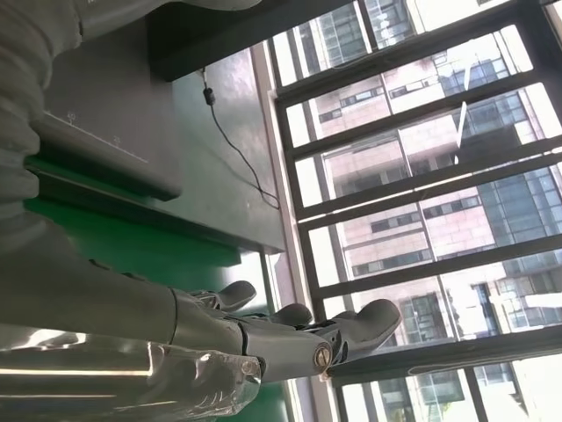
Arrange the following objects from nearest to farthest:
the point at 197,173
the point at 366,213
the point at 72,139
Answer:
1. the point at 72,139
2. the point at 197,173
3. the point at 366,213

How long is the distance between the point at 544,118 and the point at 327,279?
1999mm

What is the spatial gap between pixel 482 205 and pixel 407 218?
53.8 centimetres

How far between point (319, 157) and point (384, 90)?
813 mm

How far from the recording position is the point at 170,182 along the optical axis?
0.437m

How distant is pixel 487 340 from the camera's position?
2412 mm

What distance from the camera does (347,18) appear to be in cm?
350.6

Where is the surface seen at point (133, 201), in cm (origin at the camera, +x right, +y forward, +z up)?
(-16.0, 41.7, 1.0)

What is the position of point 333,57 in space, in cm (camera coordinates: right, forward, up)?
(48.5, 348.1, 141.5)

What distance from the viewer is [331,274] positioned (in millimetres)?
3105

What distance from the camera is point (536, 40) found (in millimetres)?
2742

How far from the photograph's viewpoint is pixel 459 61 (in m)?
3.013

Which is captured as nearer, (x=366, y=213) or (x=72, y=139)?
(x=72, y=139)

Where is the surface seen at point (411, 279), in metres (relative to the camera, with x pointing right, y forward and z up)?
(0.982, 2.792, -0.512)

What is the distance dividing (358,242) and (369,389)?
43.41 inches

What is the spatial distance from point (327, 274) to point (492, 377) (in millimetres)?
1356

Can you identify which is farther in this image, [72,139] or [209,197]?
[209,197]

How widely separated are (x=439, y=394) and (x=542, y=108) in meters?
2.136

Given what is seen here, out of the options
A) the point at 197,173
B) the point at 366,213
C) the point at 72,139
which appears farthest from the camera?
the point at 366,213

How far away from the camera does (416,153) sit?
117.88 inches

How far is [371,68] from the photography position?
336.1 cm

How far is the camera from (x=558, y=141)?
250.7 cm

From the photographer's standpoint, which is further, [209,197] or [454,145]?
[454,145]
